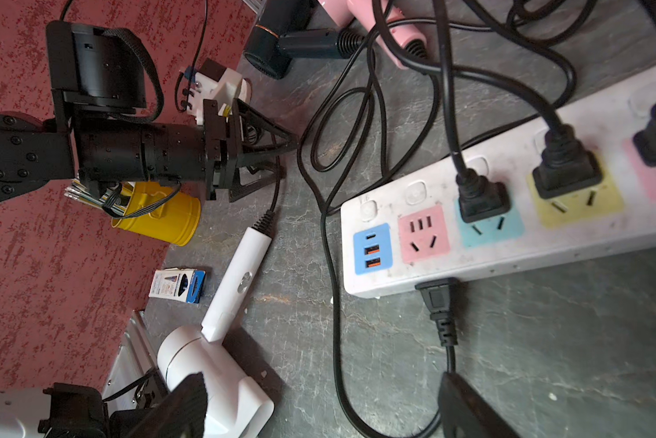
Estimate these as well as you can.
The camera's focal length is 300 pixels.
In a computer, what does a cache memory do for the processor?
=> It keeps frequently used data close to the processor so it can be fetched faster than from main memory.
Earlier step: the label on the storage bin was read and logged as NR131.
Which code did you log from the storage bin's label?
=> NR131
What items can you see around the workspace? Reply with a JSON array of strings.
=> ["white power strip", "black plugs and cables", "white hair dryer", "yellow container", "small white and blue box", "black robot arm", "grey table"]
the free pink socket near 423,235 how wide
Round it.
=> It's about 3 cm across.
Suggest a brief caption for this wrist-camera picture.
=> Power strip and tangled cables on a grey table
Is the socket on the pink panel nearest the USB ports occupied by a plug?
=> No, it's empty.
